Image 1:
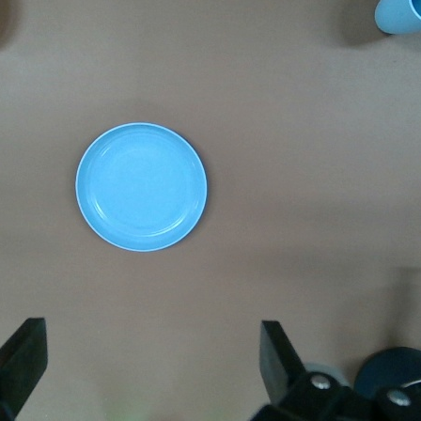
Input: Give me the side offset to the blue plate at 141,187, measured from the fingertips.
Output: Centering the tool tip on the blue plate at 141,187 calls for a sideways translation of 0.05 metres to the left.
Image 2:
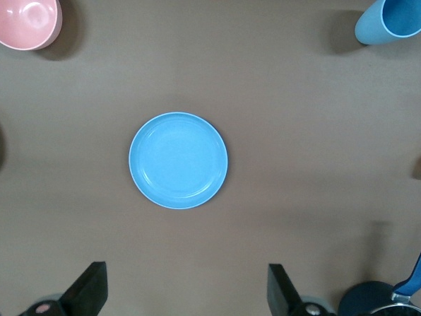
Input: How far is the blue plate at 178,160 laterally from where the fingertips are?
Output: To be in line with the blue plate at 178,160, the fingertips should slide 0.05 metres to the left.
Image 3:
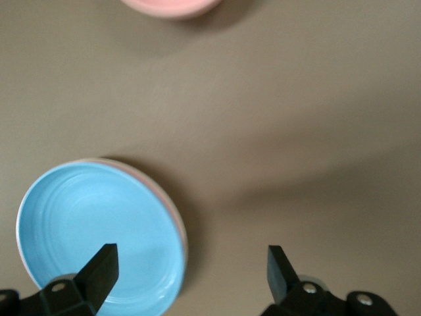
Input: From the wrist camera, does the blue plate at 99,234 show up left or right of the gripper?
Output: Horizontally, the blue plate at 99,234 is offset from the gripper to the left.
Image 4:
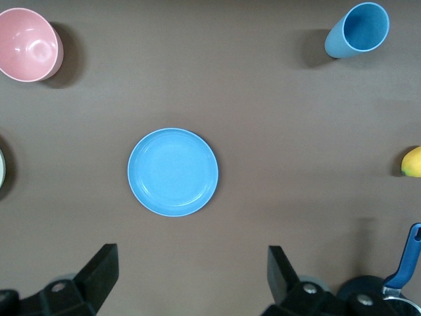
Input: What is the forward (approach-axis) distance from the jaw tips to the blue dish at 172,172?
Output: Looking down the gripper's axis, the fingertips are behind the blue dish at 172,172 by 0.41 metres.
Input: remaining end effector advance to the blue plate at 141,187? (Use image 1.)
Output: The axial distance from the jaws to the blue plate at 141,187 is 0.41 metres.
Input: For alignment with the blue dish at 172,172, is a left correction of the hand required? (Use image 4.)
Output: yep
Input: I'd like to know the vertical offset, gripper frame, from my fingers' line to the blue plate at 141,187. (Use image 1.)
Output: Relative to where the jaws point in the wrist view, the blue plate at 141,187 is 0.03 metres up.
